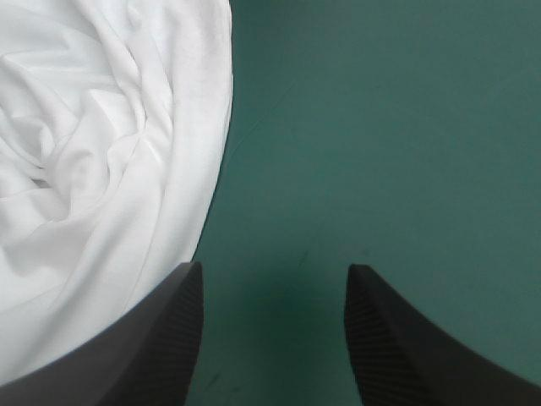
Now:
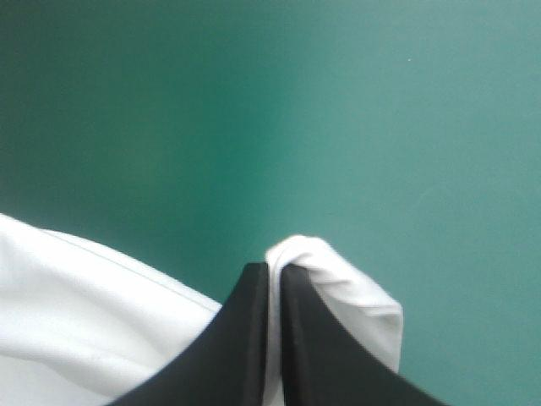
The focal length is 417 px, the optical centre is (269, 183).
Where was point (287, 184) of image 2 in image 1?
[325, 42]
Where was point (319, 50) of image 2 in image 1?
out of view
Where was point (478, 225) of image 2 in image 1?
out of view
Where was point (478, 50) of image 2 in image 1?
out of view
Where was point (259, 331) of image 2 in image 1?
on the gripper
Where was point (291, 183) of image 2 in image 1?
[330, 42]
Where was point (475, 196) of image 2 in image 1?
out of view
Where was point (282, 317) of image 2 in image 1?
on the gripper
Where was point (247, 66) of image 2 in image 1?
out of view
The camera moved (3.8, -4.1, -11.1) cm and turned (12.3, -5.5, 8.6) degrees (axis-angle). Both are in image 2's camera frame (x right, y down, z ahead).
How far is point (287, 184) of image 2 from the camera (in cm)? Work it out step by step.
Same point in image 1: (325, 42)
Lens distortion: small
With the camera's turn undone = (325, 42) rotated by (-12.3, 5.5, -8.6) degrees = (348, 125)
Shift in x = 348 - 287 = 61 px
Pixels from centre = 348 - 269 = 79 px
Depth = (focal length * move right - pixels from centre * move ahead) / shift = (417 * 3.8 - 79 * (-11.1)) / 61 = (1584.6 - (-876.9)) / 61 = 2461.5 / 61 = 40.4 cm
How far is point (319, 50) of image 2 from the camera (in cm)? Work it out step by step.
Same point in image 1: out of view, so can't triangulate
Depth ~ 47.1 cm
